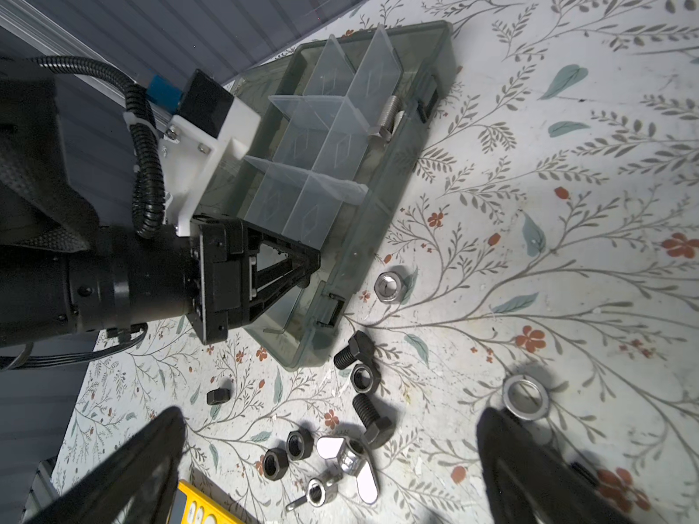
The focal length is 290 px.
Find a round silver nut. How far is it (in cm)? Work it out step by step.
Position in the image: (519, 379)
Endpoints: (503, 397), (548, 397)
Size in the image = 548 − 503 = 45 px
Real size ≈ 2.5 cm
Depth = focal length × real size / size in the image = 290 × 2.5 / 45 = 16.1 cm
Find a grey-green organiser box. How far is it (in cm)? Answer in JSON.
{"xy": [365, 228], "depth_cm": 24.6}
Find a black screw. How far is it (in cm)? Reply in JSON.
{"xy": [379, 426], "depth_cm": 20.7}
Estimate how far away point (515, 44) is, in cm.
25.3
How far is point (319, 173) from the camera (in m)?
0.27
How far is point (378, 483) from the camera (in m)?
0.21
